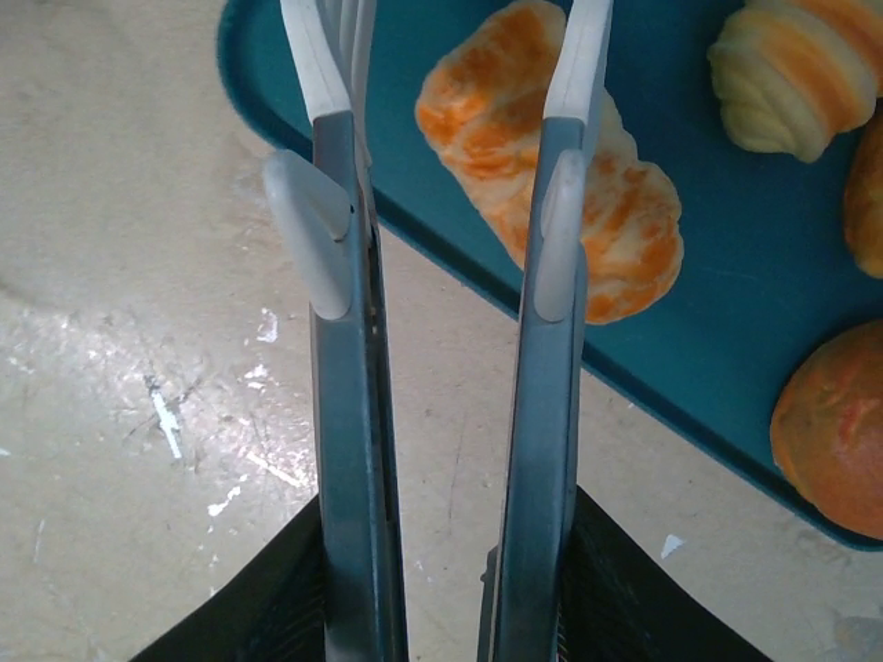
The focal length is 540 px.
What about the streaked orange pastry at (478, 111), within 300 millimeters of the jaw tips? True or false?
True.
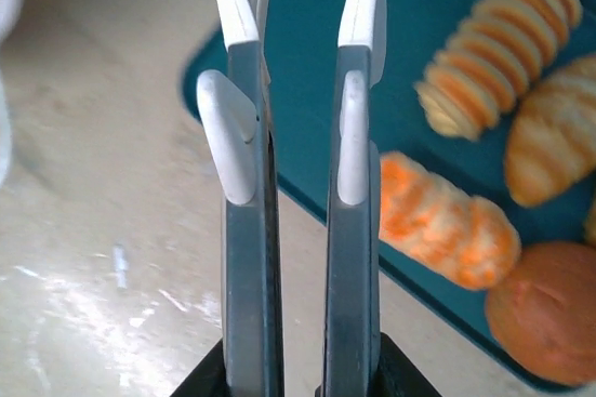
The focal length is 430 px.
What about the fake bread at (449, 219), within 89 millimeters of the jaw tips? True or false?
False.
